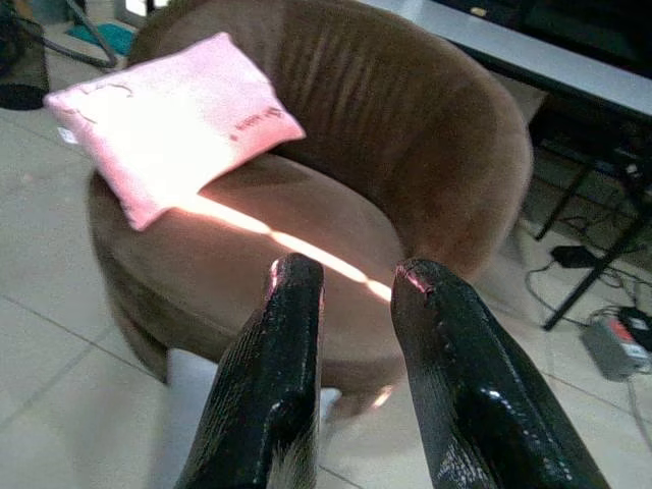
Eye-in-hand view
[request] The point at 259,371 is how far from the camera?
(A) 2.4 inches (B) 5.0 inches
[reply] A
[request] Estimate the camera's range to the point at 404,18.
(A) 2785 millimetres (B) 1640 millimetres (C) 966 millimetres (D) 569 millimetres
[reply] C
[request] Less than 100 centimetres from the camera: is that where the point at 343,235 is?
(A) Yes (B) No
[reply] A
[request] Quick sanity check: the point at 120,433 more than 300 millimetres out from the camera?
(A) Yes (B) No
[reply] A
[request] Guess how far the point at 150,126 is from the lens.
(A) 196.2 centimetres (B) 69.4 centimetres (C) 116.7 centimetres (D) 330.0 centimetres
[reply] B
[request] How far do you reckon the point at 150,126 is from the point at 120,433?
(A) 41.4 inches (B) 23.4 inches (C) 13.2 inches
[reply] B
